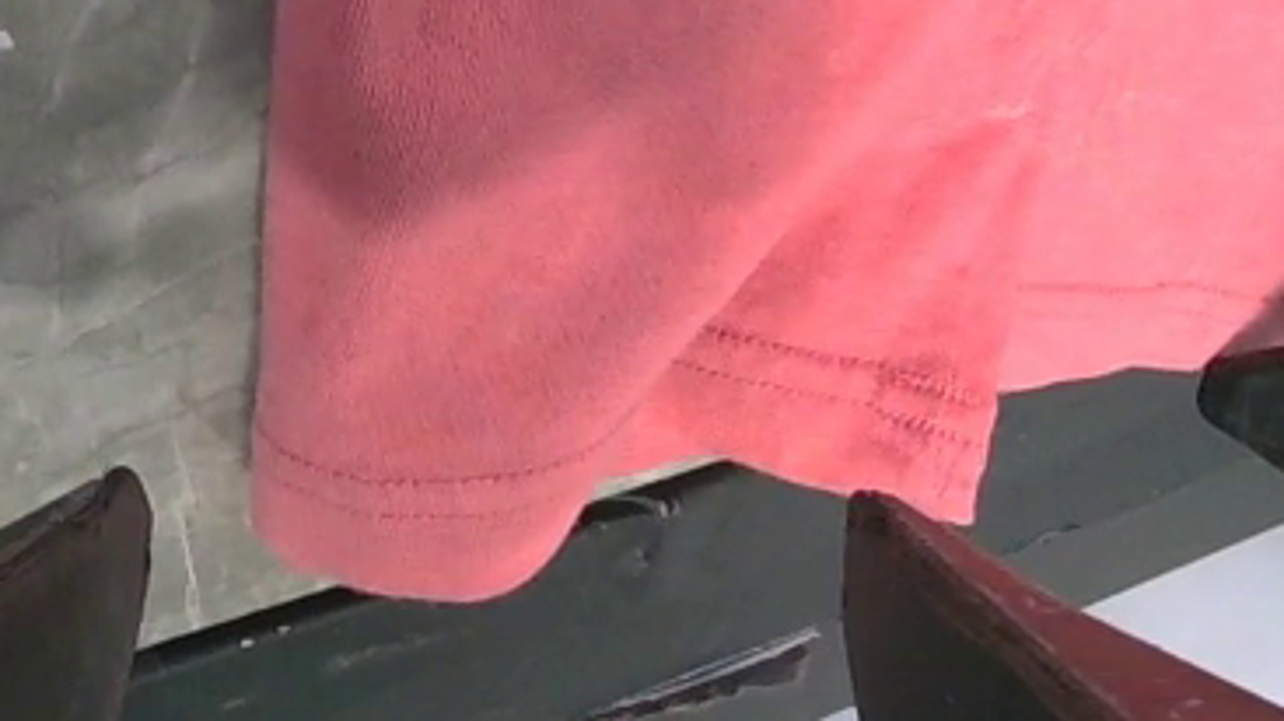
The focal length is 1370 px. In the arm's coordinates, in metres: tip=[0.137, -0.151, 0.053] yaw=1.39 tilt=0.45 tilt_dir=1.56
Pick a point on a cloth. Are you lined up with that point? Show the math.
Cloth: at (1026, 29)
Going straight down, the gripper lands at: (381, 313)
Offset right in the image ~ 0.100 m
Offset up in the image ~ 0.011 m
Image right, in the arm's axes = (cos(yaw), sin(yaw)) = (cos(1.39), sin(1.39)) = (0.180, 0.984)
Image up, in the arm's axes = (-sin(yaw), cos(yaw)) = (-0.984, 0.180)
Move = offset right * image right + offset up * image up = 0.100 * (0.180, 0.984) + 0.011 * (-0.984, 0.180) = (0.007, 0.100) m
Goal = tip + move = (0.137, -0.151) + (0.007, 0.100) = (0.144, -0.051) m
Distance to move = sqrt(0.007**2 + 0.100**2) = 0.100 m
Lined up (within 0.02 m)? 0.100 >= 0.02, so no
